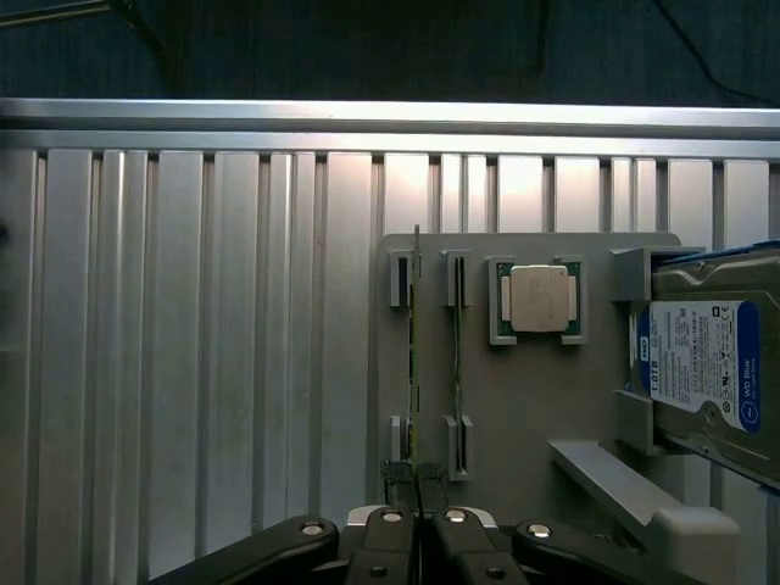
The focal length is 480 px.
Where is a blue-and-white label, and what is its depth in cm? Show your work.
Position in the image: (697, 346)
Edges: (697, 301), (697, 411)
Apparent size = 411 − 301 = 110 px
Physical size ≈ 5.7 cm
Distance = focal length × physical size / apparent size = 480 × 5.7 / 110 = 24.9 cm
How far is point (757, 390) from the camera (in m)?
0.208
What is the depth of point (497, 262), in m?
0.317
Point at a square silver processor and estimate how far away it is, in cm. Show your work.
Position in the image: (540, 287)
Edges: (540, 266), (540, 332)
Apparent size = 332 − 266 = 66 px
Physical size ≈ 4.3 cm
Distance = focal length × physical size / apparent size = 480 × 4.3 / 66 = 31.3 cm
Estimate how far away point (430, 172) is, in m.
0.338
